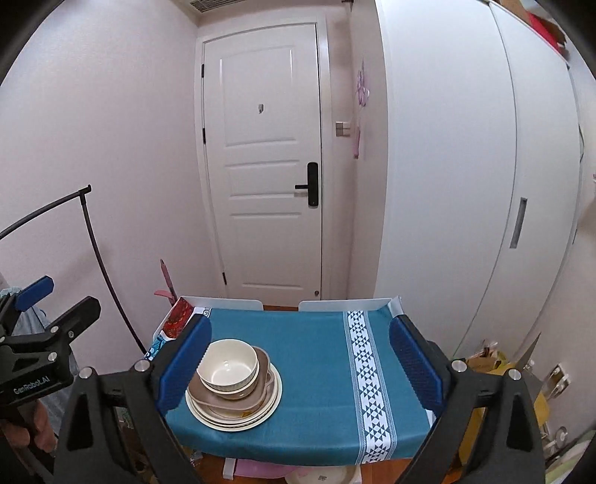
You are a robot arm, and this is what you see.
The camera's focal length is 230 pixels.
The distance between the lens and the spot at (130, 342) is 73.6 centimetres.
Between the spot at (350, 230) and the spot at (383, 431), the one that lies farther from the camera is the spot at (350, 230).
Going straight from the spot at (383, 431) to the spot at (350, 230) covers 116.1 centimetres.
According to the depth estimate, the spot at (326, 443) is 27.7 centimetres from the camera.
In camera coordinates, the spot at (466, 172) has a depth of 49.2 centimetres.
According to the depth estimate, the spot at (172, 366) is 7.1 centimetres from the camera.
